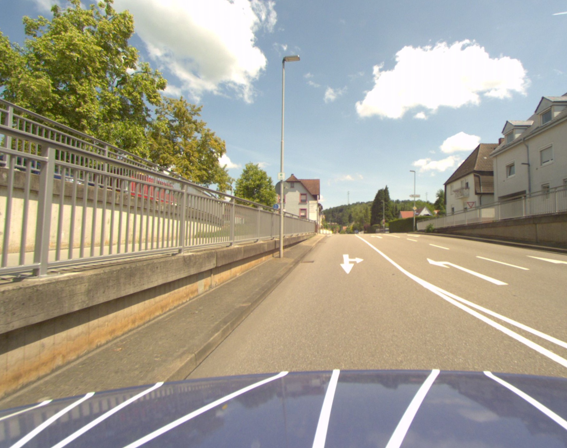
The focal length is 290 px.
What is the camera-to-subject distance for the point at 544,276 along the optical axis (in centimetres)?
687

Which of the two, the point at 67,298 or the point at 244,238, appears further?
the point at 244,238

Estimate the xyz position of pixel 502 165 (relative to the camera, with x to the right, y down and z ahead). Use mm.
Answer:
(21380, -5708, 25361)

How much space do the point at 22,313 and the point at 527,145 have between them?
30.2 meters

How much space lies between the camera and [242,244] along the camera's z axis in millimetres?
8755

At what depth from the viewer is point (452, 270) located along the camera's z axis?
27.6ft

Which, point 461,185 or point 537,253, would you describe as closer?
point 537,253

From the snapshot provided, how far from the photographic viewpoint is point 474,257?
10827 millimetres

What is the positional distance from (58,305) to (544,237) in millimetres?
17238

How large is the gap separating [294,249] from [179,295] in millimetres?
11080

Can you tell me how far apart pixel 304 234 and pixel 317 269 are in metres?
11.7

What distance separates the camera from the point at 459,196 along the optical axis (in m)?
34.4

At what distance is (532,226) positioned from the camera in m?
13.1

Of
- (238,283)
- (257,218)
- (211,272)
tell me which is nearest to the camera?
(211,272)

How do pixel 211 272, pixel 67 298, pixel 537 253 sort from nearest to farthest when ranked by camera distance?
pixel 67 298
pixel 211 272
pixel 537 253

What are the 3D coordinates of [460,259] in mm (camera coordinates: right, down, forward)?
(7059, 1398, 10629)

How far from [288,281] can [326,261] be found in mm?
3989

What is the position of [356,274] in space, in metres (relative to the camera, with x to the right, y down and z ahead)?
(2.32, 1.57, 8.89)

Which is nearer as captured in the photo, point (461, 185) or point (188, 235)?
point (188, 235)

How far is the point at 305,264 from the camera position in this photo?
11831 millimetres

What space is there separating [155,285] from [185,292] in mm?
1042

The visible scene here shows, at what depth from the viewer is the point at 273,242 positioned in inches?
492

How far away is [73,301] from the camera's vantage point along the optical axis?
3338 mm
